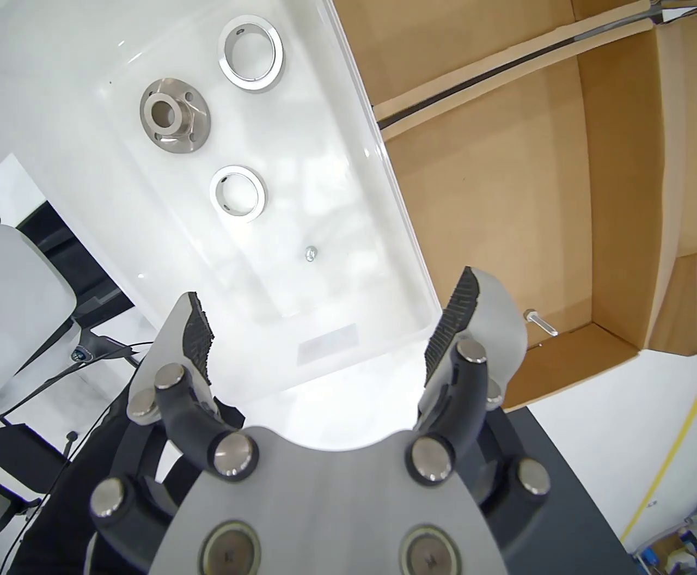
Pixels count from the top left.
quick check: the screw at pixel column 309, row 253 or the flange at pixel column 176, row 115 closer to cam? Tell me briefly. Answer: That would be the flange.
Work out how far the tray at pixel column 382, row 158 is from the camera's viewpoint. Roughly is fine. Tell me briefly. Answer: Approximately 143mm.
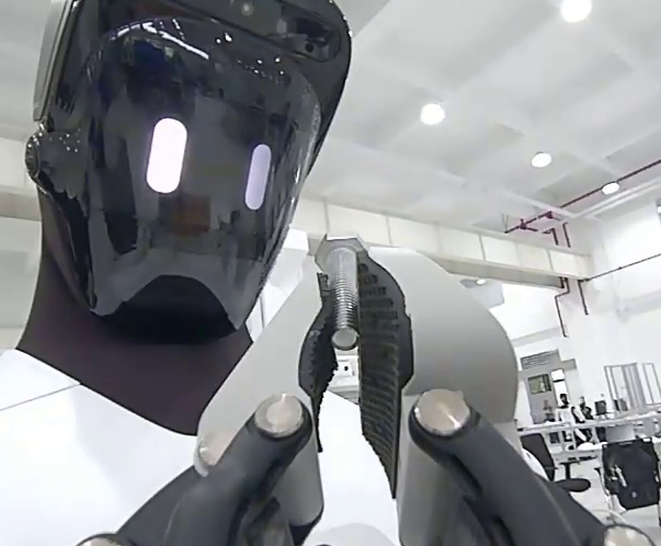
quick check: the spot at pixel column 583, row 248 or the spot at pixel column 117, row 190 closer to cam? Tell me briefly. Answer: That would be the spot at pixel column 117, row 190.
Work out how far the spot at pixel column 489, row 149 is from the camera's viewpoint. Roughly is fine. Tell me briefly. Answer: Approximately 5437mm.
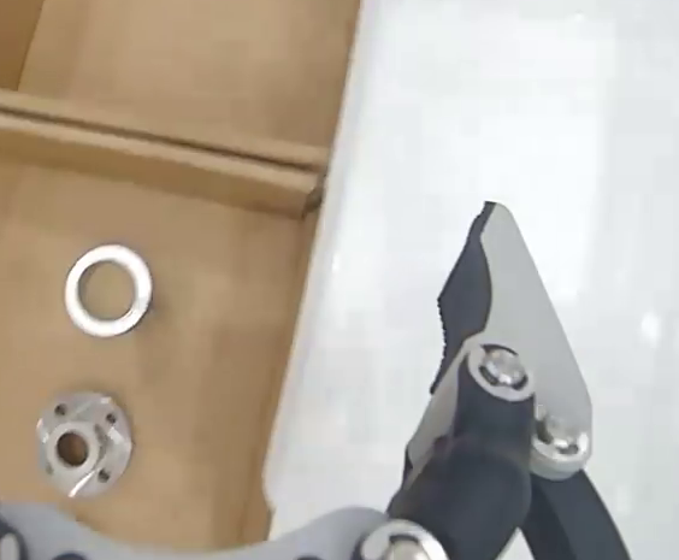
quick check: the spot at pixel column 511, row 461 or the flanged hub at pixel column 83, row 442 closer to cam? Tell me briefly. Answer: That would be the spot at pixel column 511, row 461.
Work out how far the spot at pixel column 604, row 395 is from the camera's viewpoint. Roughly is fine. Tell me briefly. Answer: Approximately 349mm.
